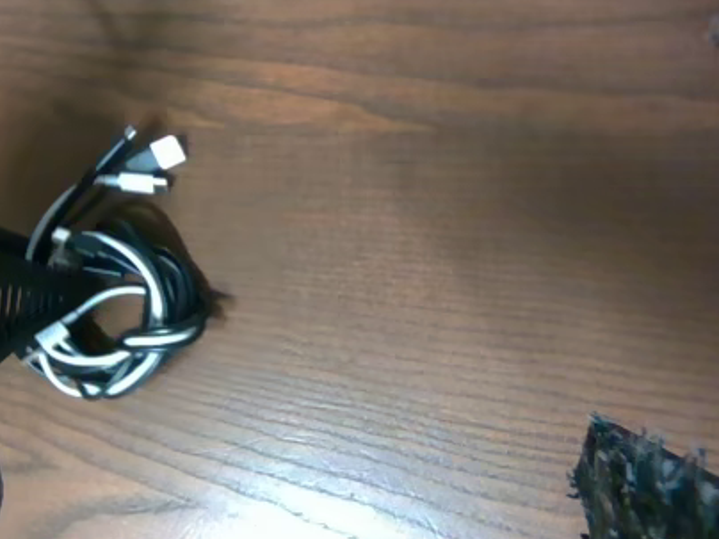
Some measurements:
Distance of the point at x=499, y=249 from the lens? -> 0.245 m
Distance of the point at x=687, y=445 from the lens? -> 0.221 m
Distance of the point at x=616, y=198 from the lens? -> 0.240 m
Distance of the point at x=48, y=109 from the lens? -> 0.306 m
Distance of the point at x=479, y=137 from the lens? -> 0.254 m
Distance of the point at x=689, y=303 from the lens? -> 0.228 m
